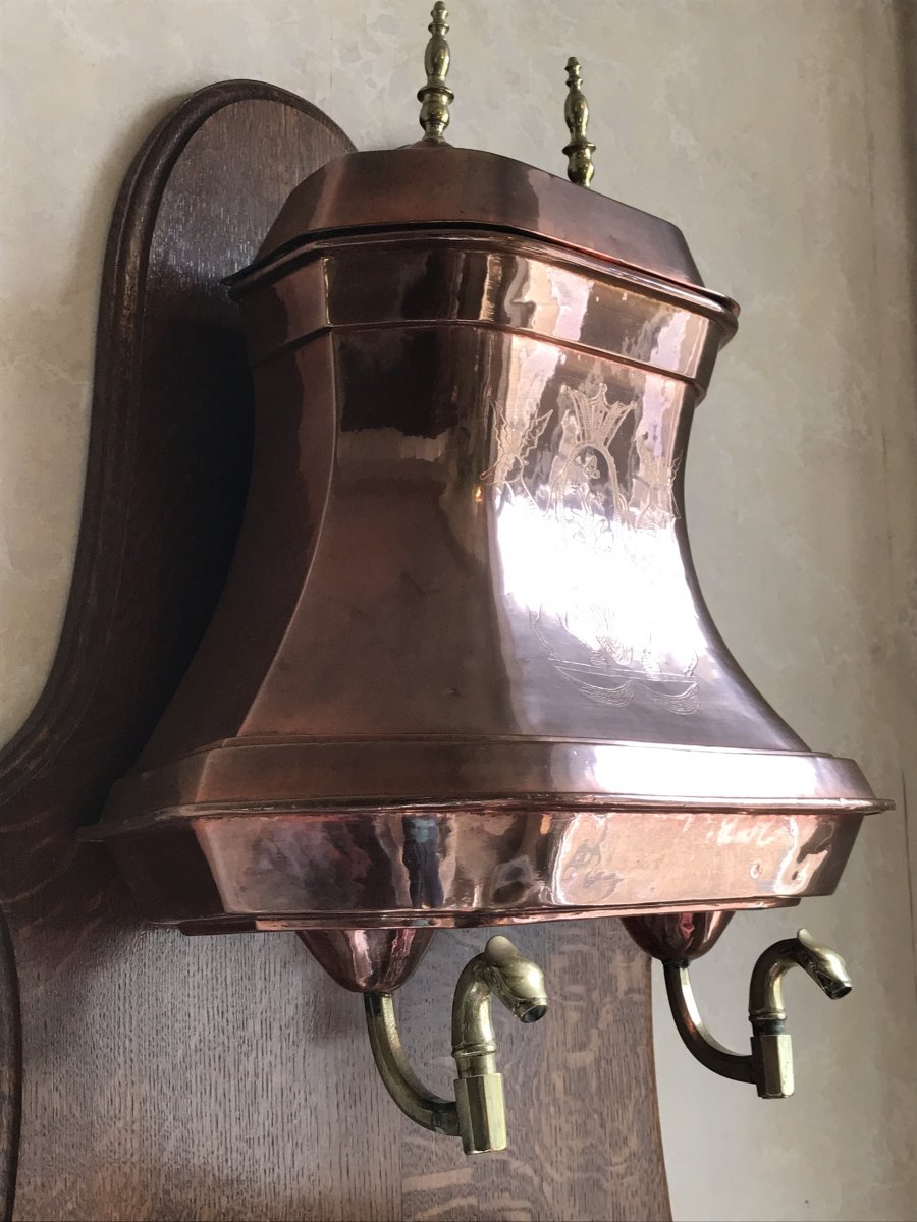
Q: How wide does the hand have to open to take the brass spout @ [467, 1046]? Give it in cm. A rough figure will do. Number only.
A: 9
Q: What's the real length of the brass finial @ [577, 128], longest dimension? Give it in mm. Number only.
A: 73
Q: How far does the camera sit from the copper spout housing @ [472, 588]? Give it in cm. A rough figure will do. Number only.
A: 93
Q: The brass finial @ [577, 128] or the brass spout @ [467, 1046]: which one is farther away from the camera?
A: brass finial
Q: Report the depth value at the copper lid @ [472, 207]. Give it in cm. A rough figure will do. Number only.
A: 96
